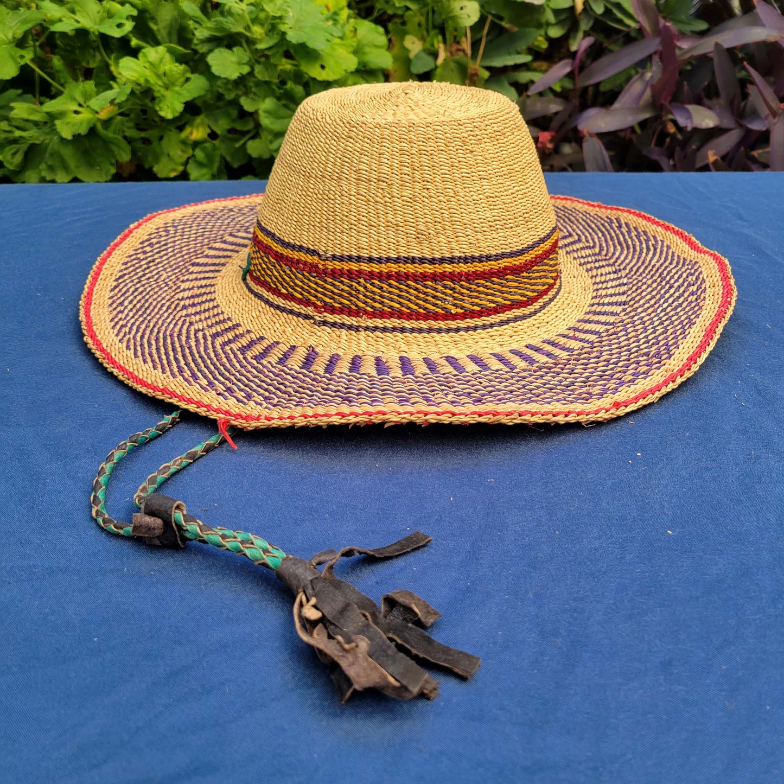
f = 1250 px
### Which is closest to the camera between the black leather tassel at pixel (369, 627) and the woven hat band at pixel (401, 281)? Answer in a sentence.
Measured from the camera, the closer of the black leather tassel at pixel (369, 627) and the woven hat band at pixel (401, 281) is the black leather tassel.

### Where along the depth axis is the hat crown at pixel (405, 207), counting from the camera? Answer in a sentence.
From the lens, the hat crown at pixel (405, 207) is about 75.1 centimeters away.

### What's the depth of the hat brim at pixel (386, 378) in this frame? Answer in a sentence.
The distance between the camera and the hat brim at pixel (386, 378) comes out to 74.0 centimeters.

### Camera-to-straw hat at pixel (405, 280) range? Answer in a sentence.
From the viewpoint of this photo, the straw hat at pixel (405, 280) is 76.3 centimeters away.

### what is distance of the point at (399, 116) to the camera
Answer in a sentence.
From where the picture was taken, the point at (399, 116) is about 75.3 centimeters away.

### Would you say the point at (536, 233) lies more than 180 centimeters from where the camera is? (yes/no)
No

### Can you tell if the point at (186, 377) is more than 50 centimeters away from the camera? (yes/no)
Yes

